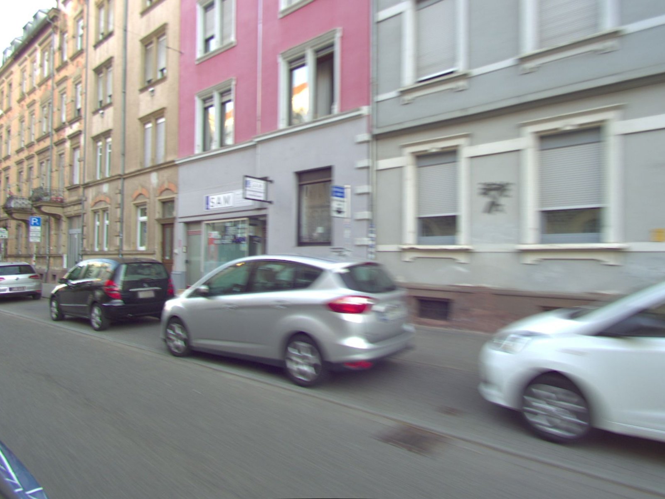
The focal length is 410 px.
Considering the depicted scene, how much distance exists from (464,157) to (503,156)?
2.63 ft

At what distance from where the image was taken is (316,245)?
11.4 metres

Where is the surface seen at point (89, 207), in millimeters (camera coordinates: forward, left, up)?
(20700, 12172, 2034)

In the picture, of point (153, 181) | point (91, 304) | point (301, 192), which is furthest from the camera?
point (153, 181)

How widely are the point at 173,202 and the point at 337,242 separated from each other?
31.4 ft

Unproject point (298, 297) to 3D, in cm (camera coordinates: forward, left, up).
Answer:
(508, 41, -58)

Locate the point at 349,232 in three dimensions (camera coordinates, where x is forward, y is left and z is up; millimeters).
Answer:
(10093, -418, 406)

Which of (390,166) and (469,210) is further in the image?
(390,166)

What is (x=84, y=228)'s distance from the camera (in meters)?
21.1

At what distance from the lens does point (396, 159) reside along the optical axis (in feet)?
31.8

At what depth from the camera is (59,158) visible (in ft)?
80.3

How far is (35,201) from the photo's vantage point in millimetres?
23121

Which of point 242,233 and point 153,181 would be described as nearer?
point 242,233

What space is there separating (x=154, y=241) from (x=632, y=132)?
622 inches

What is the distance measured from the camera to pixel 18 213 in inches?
1040

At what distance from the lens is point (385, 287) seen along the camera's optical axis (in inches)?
208

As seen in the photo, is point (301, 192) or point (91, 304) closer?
point (91, 304)

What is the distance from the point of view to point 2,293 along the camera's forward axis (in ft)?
48.6

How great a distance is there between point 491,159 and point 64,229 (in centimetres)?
2381

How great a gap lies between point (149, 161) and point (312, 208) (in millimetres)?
9348

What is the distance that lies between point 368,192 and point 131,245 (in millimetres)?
12616

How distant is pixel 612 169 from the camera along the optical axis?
23.0 ft

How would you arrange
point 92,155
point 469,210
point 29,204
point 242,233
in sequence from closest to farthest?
point 469,210 → point 242,233 → point 92,155 → point 29,204
